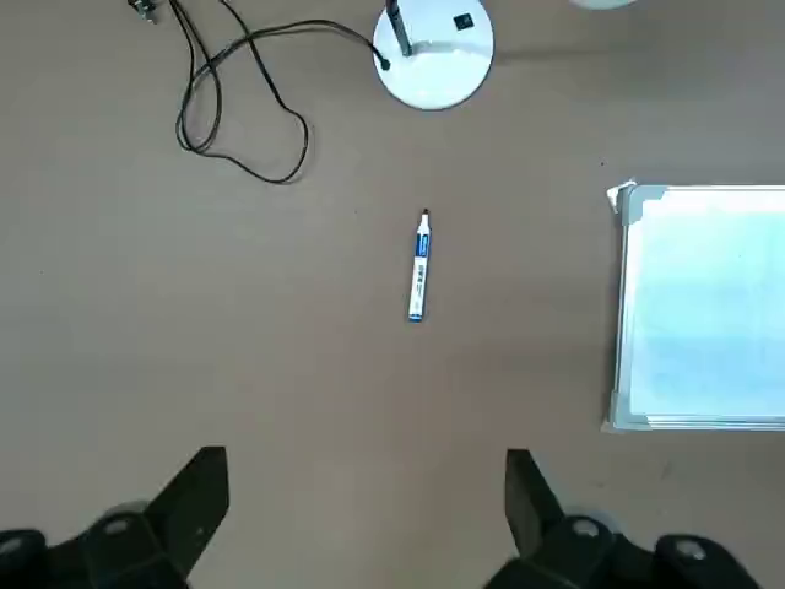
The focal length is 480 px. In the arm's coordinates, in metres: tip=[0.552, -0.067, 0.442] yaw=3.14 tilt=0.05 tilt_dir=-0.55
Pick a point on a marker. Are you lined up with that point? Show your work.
Marker: at (423, 232)
Where the gripper would land: (407, 305)
Error right in the image ≈ 0.020 m
Error up in the image ≈ 0.089 m
Image right, in the arm's axes = (cos(yaw), sin(yaw)) = (cos(3.14), sin(3.14)) = (-1.000, 0.002)
Image up, in the arm's axes = (-sin(yaw), cos(yaw)) = (-0.002, -1.000)
Move = error right × image right + error up × image up = 0.020 × (-1.000, 0.002) + 0.089 × (-0.002, -1.000) = (-0.020, -0.089) m
Target = tip + move = (0.552, -0.067) + (-0.020, -0.089) = (0.532, -0.156) m
Length of the move = √((-0.020)² + (-0.089)²) = 0.091 m
Lined up (within 0.02 m)? 0.091 ≥ 0.02, so no
